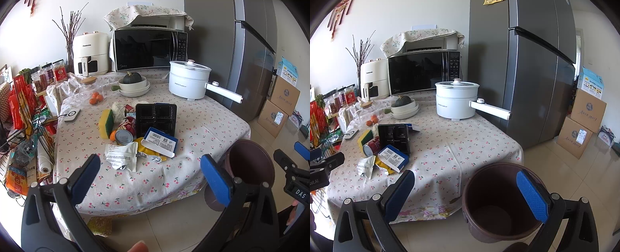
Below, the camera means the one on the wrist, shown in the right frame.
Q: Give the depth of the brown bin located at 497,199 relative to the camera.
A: 45.7 centimeters
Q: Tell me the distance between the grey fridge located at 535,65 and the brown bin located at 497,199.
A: 70.7 centimeters
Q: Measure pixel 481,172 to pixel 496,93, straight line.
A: 50.7 centimeters
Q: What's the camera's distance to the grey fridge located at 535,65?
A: 53.7 centimeters
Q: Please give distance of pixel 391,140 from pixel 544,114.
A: 92.1 centimeters
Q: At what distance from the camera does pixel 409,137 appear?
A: 45.7 centimeters
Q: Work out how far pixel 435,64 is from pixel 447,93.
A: 26.5 centimeters
